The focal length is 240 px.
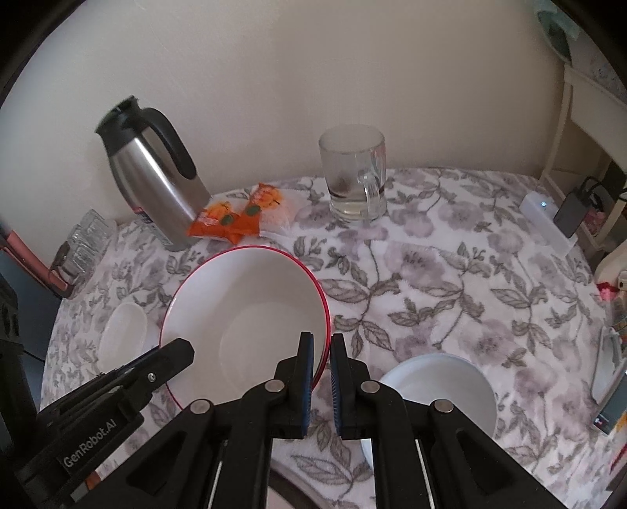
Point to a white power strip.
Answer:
(548, 223)

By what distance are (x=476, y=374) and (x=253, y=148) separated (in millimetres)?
462

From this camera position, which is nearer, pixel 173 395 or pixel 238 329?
pixel 173 395

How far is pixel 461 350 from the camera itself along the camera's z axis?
211 millimetres

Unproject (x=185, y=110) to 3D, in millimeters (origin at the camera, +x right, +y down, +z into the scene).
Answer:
(-237, -296, 307)

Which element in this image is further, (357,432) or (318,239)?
(318,239)

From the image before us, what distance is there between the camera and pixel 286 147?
1.270ft

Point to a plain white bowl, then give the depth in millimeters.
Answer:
[121,337], 268 millimeters

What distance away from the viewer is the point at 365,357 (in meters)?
0.232

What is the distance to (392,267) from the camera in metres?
0.278

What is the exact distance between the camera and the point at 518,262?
243 mm

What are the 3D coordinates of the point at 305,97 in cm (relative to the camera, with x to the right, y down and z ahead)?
(-2.0, -28.6, 30.9)

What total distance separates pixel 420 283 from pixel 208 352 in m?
0.229

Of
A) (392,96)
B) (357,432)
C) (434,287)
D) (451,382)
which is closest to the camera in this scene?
(357,432)

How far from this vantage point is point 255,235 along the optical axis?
1.083ft

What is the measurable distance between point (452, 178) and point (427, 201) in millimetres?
89

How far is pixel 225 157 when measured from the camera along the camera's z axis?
1.310ft

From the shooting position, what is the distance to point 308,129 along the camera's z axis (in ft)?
1.171

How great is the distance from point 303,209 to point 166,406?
0.348 meters
